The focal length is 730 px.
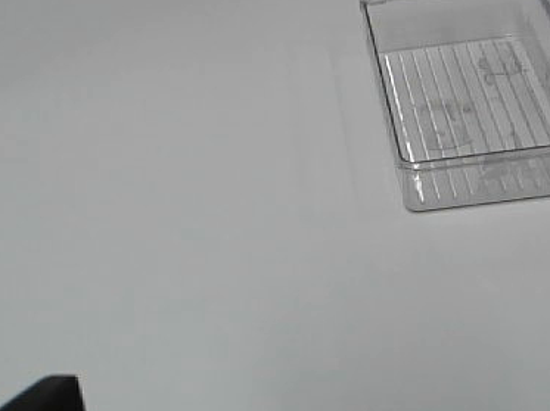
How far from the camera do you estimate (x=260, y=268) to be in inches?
17.92

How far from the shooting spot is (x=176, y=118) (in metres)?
0.56

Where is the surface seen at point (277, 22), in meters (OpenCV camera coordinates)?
(0.003, -0.157, 0.634)

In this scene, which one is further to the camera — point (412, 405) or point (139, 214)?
point (139, 214)

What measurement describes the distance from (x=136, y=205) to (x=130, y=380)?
0.14 metres

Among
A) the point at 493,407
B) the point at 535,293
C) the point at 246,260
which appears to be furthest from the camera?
the point at 246,260

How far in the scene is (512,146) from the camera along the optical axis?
0.50 metres

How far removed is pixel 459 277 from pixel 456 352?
53mm

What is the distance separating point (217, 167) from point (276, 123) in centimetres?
6.0

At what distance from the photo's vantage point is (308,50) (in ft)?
1.97

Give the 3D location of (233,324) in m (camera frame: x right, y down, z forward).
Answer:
(-0.024, 0.071, 0.429)

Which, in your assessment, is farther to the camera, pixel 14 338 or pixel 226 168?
pixel 226 168

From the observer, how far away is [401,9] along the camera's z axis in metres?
0.57

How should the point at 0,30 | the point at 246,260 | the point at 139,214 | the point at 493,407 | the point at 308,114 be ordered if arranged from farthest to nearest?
the point at 0,30
the point at 308,114
the point at 139,214
the point at 246,260
the point at 493,407

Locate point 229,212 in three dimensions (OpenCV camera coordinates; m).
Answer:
(-0.031, 0.005, 0.491)

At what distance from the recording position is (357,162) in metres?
0.51

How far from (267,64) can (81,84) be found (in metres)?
0.15

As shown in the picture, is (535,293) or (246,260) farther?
(246,260)

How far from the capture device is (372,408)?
0.38 metres

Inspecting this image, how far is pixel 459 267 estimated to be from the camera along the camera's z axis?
1.437 feet

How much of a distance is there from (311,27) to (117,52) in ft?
0.54

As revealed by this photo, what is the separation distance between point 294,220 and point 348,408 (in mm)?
141

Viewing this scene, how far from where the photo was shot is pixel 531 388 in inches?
14.88
